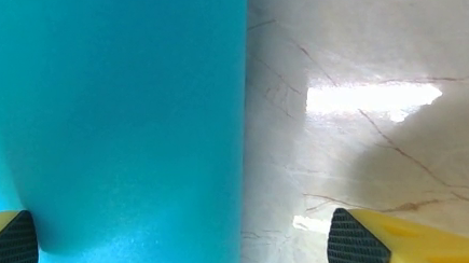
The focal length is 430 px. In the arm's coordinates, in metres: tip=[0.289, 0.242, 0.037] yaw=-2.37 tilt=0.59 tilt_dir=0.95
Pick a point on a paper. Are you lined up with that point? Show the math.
Paper: pixel (73, 27)
Going straight down, the gripper lands at: (181, 231)
Error right in the image ≈ -0.018 m
Error up in the image ≈ 0.048 m
Image right, in the arm's axes = (cos(yaw), sin(yaw)) = (cos(-2.37), sin(-2.37)) = (-0.717, -0.697)
Image up, in the arm's axes = (-sin(yaw), cos(yaw)) = (0.697, -0.717)
Move = error right × image right + error up × image up = -0.018 × (-0.717, -0.697) + 0.048 × (0.697, -0.717) = (0.046, -0.022) m
Goal = tip + move = (0.289, 0.242) + (0.046, -0.022) = (0.335, 0.220) m
Distance to move = √(0.046² + (-0.022)²) = 0.051 m
Lined up (within 0.02 m)? 0.051 ≥ 0.02, so no
